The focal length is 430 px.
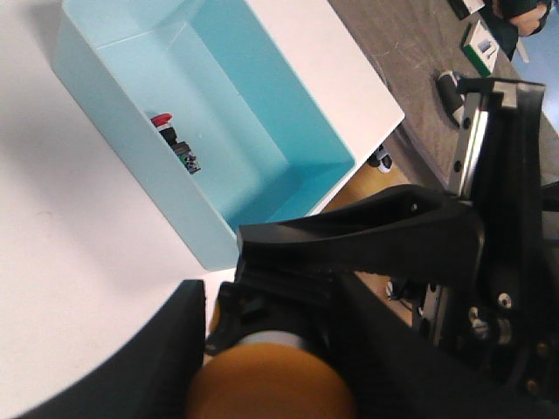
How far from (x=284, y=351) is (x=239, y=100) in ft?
1.85

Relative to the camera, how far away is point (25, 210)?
42.1 centimetres

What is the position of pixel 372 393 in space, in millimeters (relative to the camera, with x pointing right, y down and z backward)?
(17, 38, -81)

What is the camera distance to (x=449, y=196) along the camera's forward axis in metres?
0.15

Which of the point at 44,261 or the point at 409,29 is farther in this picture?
the point at 409,29

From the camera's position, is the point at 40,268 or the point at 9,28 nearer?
the point at 40,268

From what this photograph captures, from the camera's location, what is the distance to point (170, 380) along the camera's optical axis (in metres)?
0.08

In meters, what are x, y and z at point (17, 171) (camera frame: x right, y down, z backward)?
(-0.260, -0.019, -0.428)

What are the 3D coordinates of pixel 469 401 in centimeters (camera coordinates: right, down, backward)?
(2.8, 3.2, -6.5)

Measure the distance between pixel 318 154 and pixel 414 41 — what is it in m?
0.64

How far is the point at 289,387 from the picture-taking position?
86 mm

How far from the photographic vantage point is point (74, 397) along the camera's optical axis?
6.6 centimetres

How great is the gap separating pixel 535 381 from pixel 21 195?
0.45 meters

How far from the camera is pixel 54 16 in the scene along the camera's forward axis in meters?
0.51

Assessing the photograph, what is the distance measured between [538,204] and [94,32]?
1.609 feet

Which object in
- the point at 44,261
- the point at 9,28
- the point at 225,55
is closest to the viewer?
the point at 44,261

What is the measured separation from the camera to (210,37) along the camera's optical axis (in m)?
0.61

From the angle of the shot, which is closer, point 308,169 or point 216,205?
point 216,205

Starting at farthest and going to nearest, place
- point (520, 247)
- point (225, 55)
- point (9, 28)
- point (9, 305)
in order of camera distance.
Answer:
point (225, 55), point (9, 28), point (9, 305), point (520, 247)

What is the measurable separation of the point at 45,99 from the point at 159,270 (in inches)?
8.74

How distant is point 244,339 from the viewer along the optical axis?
11.2cm

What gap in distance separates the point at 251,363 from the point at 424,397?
0.04 meters

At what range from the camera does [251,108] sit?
0.64 meters
